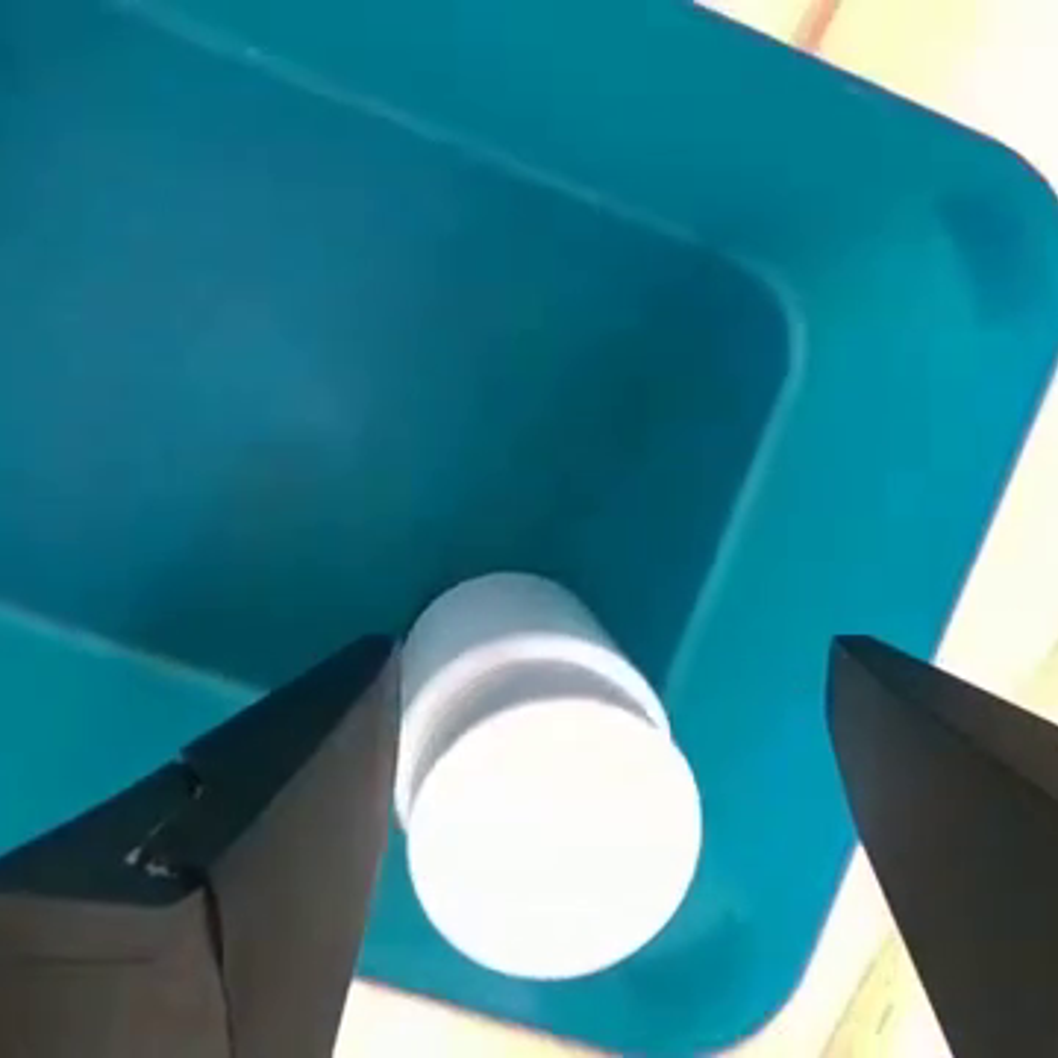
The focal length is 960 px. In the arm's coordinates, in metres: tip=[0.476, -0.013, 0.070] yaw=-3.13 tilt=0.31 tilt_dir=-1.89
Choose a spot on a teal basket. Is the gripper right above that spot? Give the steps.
Teal basket: pixel (183, 321)
Spot straight below the gripper: (627, 673)
Gap right in the image ≈ -0.068 m
Gap up in the image ≈ 0.051 m
Image right, in the arm's axes = (cos(yaw), sin(yaw)) = (cos(-3.13), sin(-3.13)) = (-1.000, -0.012)
Image up, in the arm's axes = (-sin(yaw), cos(yaw)) = (0.012, -1.000)
Move = gap right × image right + gap up × image up = -0.068 × (-1.000, -0.012) + 0.051 × (0.012, -1.000) = (0.069, -0.050) m
New position = tip + move = (0.476, -0.013) + (0.069, -0.050) = (0.545, -0.063) m
Distance to move = √(0.069² + (-0.050)²) = 0.085 m
Lined up (within 0.02 m)? 0.085 ≥ 0.02, so no
